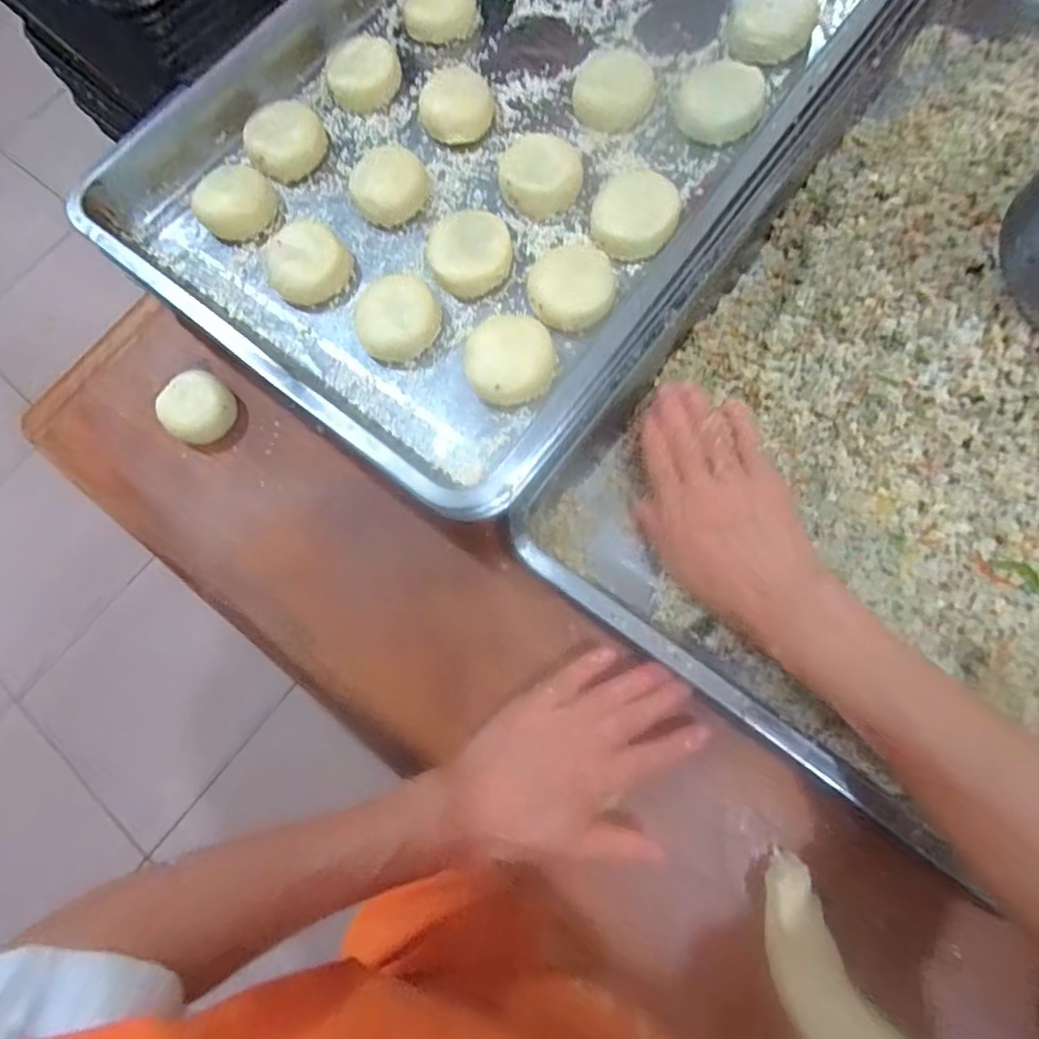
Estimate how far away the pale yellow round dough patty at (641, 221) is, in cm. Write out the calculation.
Opposite edges: (635, 168), (635, 262)
True span ≈ 6.7 cm
Span in pixels = 262 − 168 = 94 px
Focal length ≈ 570 px
Depth = focal length × true span / span in pixels = 570 × 6.7 / 94 = 40.6 cm
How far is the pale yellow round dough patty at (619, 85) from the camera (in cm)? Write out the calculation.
Opposite edges: (612, 48), (612, 134)
True span ≈ 6.5 cm
Span in pixels = 134 − 48 = 86 px
Depth = focal length × true span / span in pixels = 570 × 6.5 / 86 = 43.1 cm
